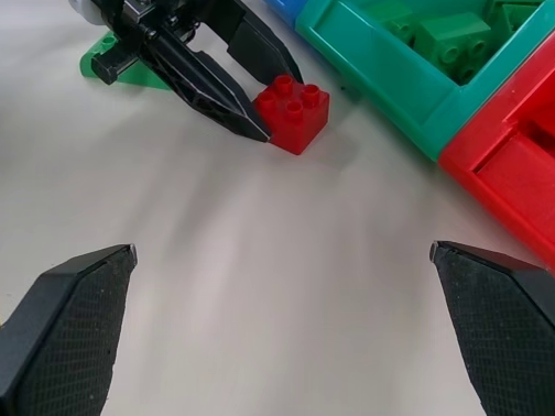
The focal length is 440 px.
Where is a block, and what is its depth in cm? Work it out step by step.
Location: (294, 109)
Endpoints: (265, 89), (317, 133)
Apparent size = √((317 − 265)² + (133 − 89)²) = 68 px
Real size ≈ 3.5 cm
Distance = focal length × real size / apparent size = 440 × 3.5 / 68 = 22.6 cm
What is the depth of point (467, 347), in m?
0.087
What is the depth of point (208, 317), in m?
0.170
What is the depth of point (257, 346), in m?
0.162
